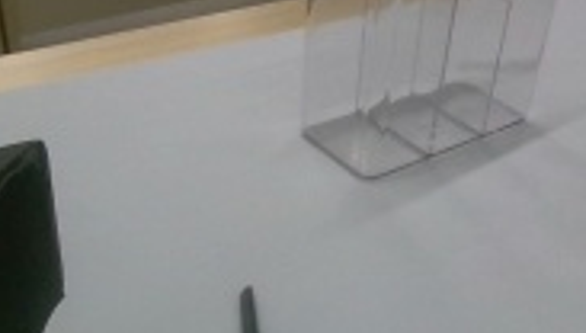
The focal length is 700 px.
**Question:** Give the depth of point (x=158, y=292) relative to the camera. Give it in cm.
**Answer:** ~27.2 centimeters.

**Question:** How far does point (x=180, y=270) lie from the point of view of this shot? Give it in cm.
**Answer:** ~28.4 centimeters.

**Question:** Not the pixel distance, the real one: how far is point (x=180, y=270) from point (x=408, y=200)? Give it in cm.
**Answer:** ~11.3 centimeters.

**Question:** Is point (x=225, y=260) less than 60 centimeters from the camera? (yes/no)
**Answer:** Yes.

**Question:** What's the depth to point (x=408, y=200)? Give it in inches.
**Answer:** ~13.0 inches.

